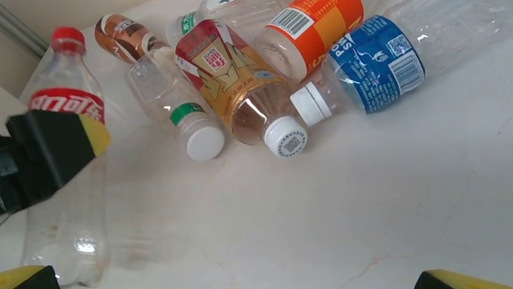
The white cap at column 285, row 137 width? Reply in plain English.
The width of the white cap at column 285, row 137 is 2.8 cm.
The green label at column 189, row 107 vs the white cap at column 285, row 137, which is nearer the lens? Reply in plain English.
Between the green label at column 189, row 107 and the white cap at column 285, row 137, the one that comes first in depth is the white cap.
